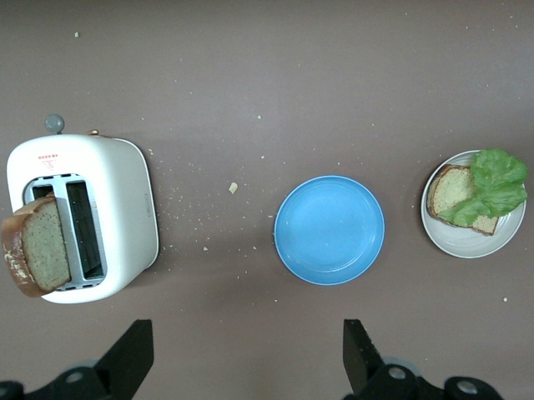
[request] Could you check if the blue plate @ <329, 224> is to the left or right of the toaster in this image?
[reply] right
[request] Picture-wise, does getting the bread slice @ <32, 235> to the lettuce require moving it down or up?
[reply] up
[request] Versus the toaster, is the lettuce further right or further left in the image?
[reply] right
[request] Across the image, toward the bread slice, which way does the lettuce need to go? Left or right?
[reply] left
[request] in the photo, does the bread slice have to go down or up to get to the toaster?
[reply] up
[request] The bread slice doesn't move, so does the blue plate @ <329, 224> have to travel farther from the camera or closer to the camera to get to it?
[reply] closer
